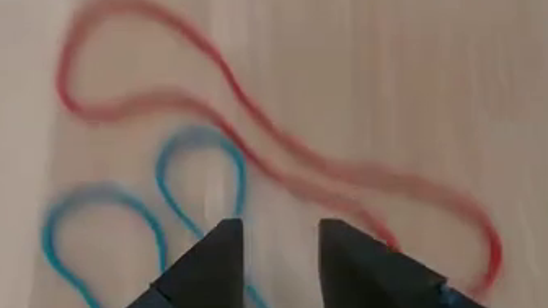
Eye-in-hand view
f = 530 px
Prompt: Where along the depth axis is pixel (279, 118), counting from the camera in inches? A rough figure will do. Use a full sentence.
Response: In this image, the depth of pixel (279, 118) is roughly 6 inches.

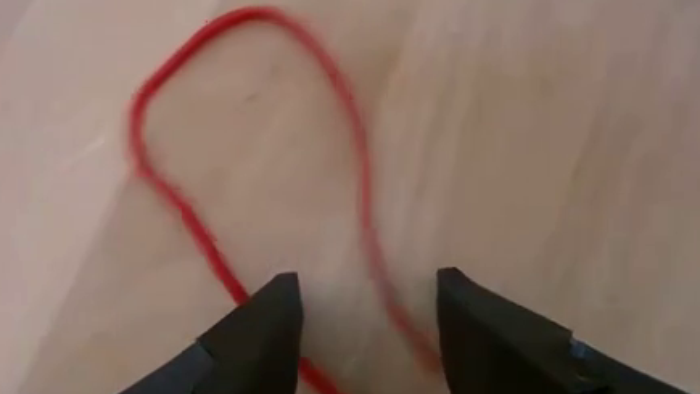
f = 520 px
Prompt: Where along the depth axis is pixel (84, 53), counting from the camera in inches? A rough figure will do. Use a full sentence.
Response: In this image, the depth of pixel (84, 53) is roughly 4 inches.

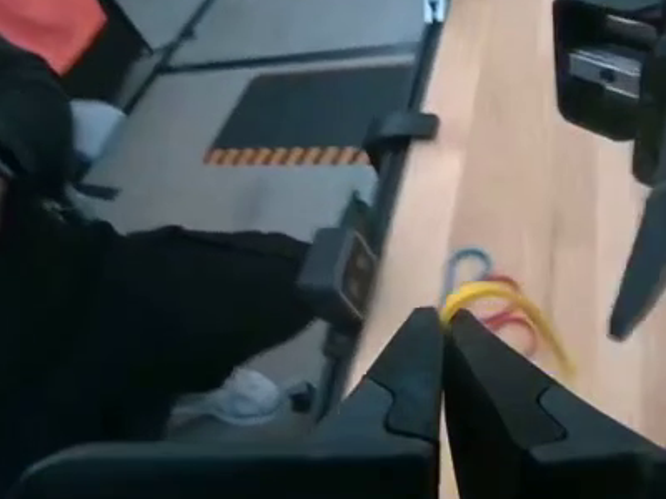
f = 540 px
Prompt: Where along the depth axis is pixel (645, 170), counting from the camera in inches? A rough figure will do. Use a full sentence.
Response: In this image, the depth of pixel (645, 170) is roughly 7 inches.

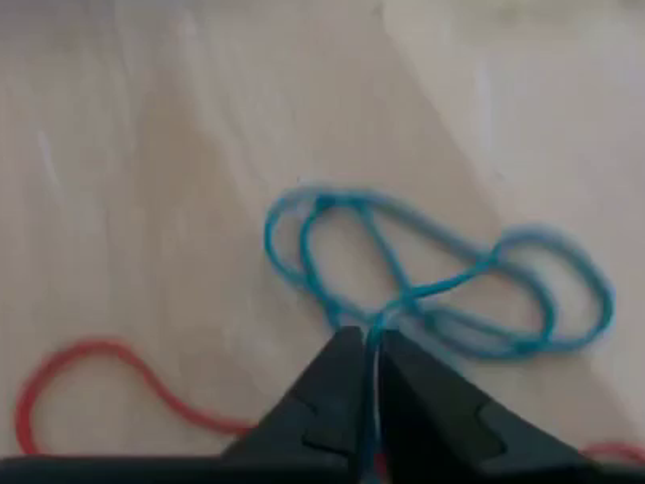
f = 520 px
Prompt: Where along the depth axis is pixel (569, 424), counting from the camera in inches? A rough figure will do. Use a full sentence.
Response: In this image, the depth of pixel (569, 424) is roughly 5 inches.

